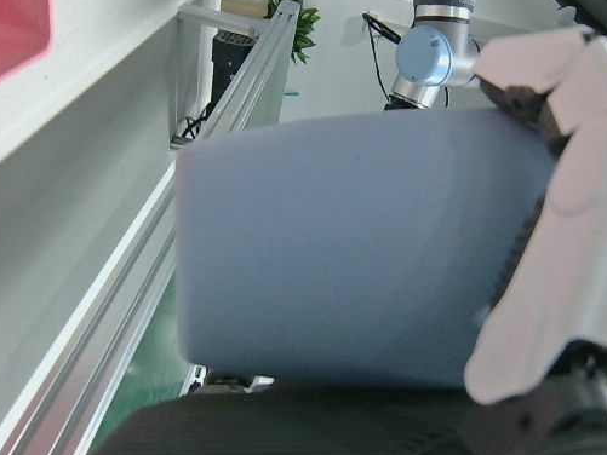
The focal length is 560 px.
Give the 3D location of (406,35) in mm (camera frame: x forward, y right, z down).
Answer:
(812, 149, -278)

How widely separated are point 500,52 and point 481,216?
3.5 cm

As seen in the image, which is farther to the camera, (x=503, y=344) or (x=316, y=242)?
(x=316, y=242)

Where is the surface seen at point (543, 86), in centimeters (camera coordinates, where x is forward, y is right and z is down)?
(10.1, 4.3, -2.5)

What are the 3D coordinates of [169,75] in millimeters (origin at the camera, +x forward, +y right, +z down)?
(1050, -249, -282)

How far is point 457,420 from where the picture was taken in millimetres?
96

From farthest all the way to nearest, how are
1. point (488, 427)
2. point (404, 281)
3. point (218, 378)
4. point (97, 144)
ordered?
point (97, 144), point (218, 378), point (404, 281), point (488, 427)

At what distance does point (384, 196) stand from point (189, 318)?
49mm

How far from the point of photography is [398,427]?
0.09 m

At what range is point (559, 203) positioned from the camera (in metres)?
0.09

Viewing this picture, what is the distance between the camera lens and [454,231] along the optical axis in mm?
109

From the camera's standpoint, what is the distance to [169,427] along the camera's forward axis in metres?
0.09

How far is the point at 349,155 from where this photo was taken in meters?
0.11

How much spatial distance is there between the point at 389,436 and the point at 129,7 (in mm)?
820

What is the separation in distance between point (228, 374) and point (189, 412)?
0.04 meters

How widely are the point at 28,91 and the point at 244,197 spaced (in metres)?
0.54

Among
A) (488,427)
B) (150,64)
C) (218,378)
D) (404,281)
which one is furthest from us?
(150,64)

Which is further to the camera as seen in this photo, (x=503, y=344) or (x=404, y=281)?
(x=404, y=281)

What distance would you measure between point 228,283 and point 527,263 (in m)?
0.06

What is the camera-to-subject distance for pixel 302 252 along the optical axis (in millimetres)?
113

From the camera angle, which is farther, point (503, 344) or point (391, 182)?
point (391, 182)

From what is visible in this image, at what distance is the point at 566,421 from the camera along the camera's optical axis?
0.07 m

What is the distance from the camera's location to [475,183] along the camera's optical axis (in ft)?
0.36
